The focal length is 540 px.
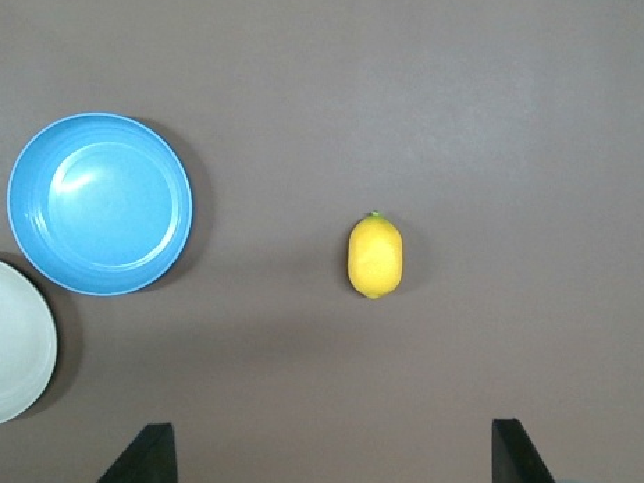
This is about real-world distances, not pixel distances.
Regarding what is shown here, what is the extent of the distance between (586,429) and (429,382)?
0.199 metres

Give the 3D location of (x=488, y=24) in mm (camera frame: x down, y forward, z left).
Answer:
(-240, 575, -184)

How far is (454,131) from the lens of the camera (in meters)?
0.591

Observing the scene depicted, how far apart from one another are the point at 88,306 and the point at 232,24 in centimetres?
35.9

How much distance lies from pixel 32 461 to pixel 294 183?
1.485 feet

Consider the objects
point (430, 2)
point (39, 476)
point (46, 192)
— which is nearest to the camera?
point (430, 2)

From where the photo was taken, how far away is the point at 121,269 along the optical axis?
24.40 inches

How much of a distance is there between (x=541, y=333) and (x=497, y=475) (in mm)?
518

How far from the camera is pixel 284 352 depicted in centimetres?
63.3

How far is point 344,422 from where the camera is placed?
63.8cm

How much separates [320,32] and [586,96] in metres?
0.305

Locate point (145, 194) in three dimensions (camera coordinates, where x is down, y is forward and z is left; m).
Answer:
(-0.053, 0.614, 0.194)

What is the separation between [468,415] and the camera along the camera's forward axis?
0.627 m

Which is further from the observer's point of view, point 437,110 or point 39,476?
point 39,476

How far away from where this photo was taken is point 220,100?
1.985ft

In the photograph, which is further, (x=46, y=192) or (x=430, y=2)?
(x=46, y=192)

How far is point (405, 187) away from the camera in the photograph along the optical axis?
1.975 feet

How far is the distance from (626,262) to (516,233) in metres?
0.135

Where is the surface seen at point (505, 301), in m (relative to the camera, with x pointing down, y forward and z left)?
(0.069, 0.608, -0.213)

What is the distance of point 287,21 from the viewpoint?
59.0 cm

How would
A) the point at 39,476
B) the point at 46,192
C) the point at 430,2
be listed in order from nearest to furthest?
the point at 430,2 < the point at 46,192 < the point at 39,476

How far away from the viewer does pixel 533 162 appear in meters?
0.588
